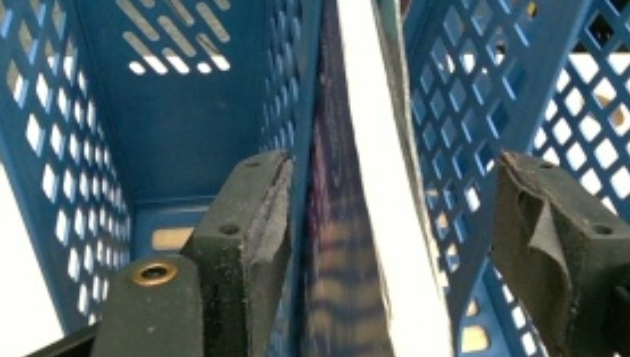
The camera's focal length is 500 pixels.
Along the camera's viewing axis, the spot at [553, 126] is 28 cm out.
Measured from the camera, the closer of the spot at [467, 73] and the spot at [199, 117] is the spot at [467, 73].
A straight line from the spot at [126, 10] to the spot at [467, 73] would be 15 cm long.
Weighing the spot at [255, 51] against the spot at [5, 308] for camera distance, the nearer is the spot at [255, 51].
The spot at [126, 10] has a depth from the camera of 23 cm.
distance from the spot at [269, 53] to the spot at [553, 126] is roughly 17 cm
